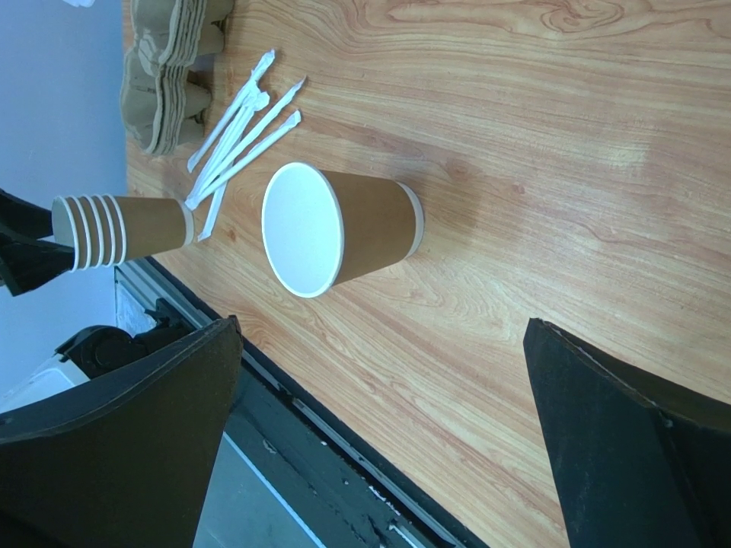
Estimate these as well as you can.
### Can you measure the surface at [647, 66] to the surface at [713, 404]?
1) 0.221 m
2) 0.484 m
1) 0.221 m

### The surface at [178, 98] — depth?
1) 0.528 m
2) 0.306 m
1) 0.528 m

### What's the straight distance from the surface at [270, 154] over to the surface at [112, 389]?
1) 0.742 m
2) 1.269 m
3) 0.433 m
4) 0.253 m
3) 0.433 m

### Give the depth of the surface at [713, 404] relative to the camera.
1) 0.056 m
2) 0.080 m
2) 0.080 m

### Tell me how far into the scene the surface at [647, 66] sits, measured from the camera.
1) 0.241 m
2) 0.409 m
1) 0.241 m

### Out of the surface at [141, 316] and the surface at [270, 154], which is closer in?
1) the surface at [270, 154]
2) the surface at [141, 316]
1) the surface at [270, 154]

